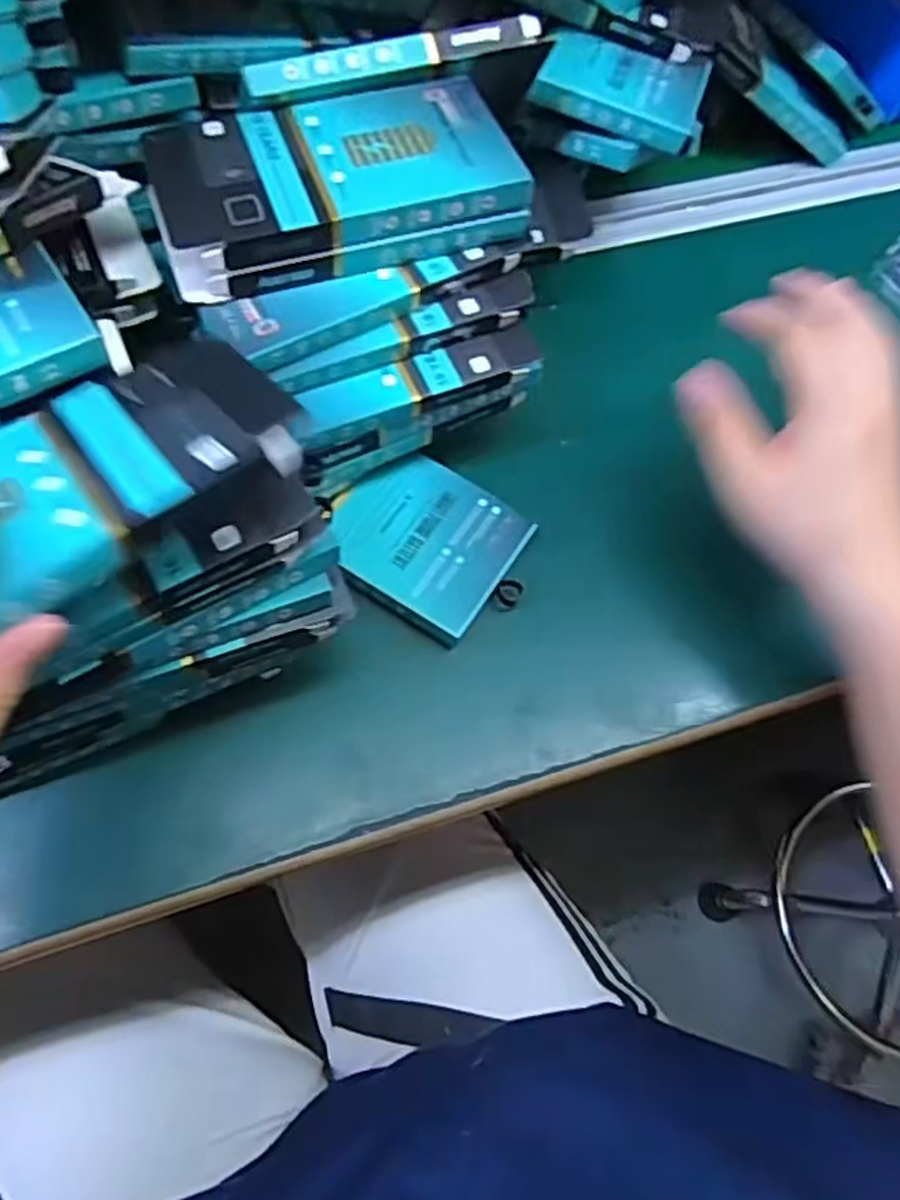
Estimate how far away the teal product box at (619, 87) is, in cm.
42.2
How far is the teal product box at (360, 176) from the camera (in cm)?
34.4
